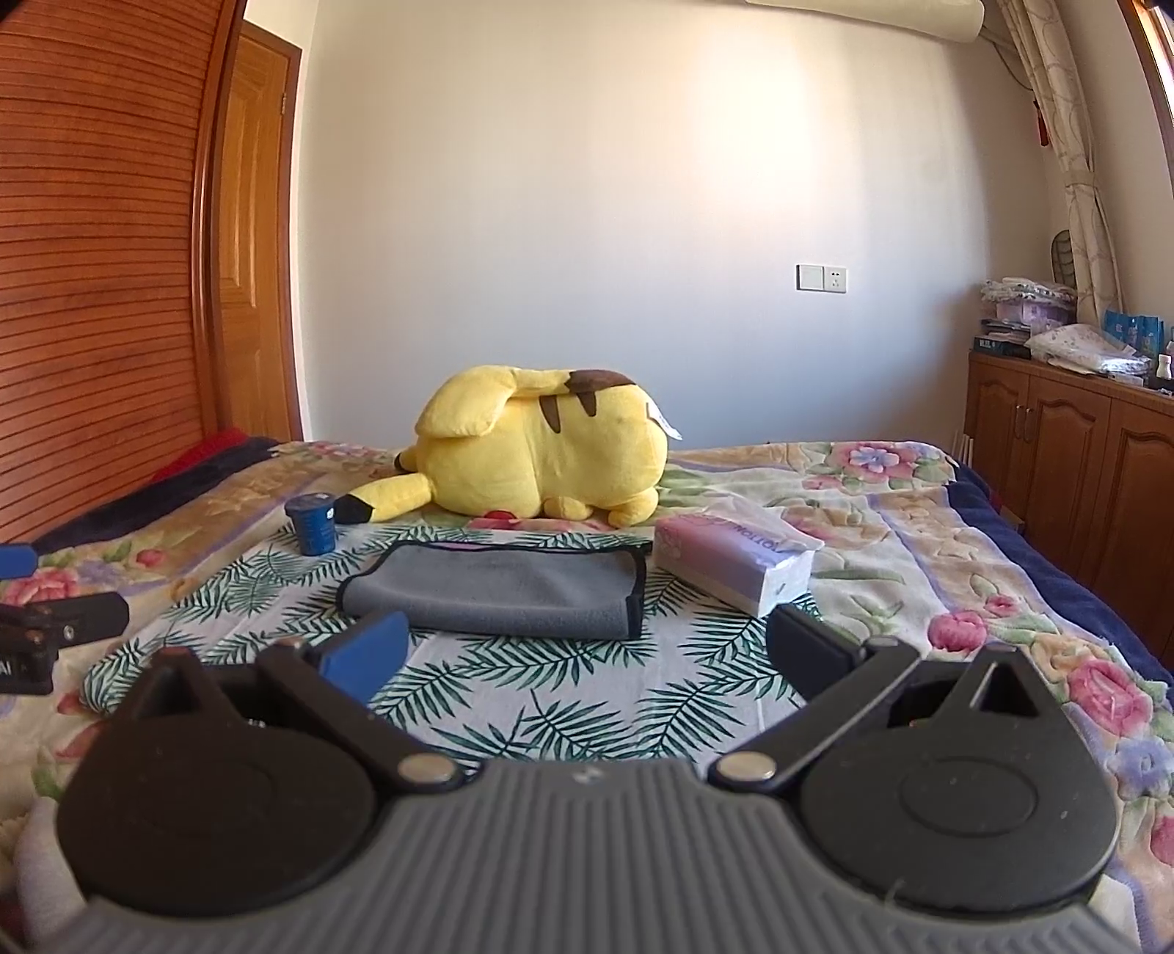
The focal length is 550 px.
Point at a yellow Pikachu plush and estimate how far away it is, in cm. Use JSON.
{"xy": [519, 442], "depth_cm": 78.3}
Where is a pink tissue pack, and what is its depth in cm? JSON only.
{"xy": [756, 564], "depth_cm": 48.2}
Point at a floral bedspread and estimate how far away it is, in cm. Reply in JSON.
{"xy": [902, 568], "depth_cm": 59.1}
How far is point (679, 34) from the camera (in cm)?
136.4
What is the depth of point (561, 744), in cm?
33.8
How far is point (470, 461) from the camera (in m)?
0.769
